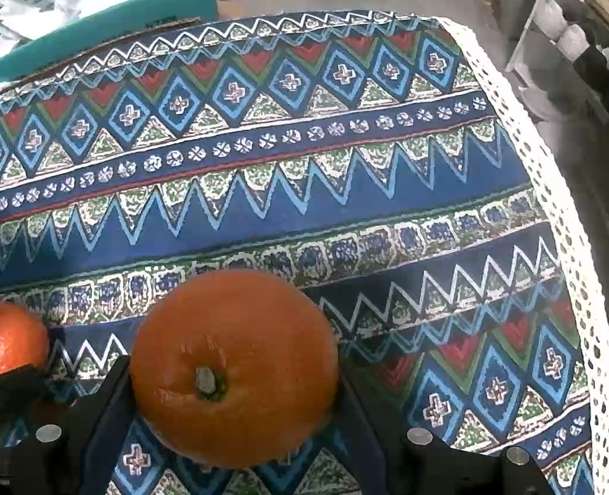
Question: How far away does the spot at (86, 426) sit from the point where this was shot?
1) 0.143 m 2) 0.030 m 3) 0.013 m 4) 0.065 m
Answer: 4

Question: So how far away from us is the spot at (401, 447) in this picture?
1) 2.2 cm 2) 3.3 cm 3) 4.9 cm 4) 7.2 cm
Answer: 4

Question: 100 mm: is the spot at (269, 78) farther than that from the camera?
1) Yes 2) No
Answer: 1

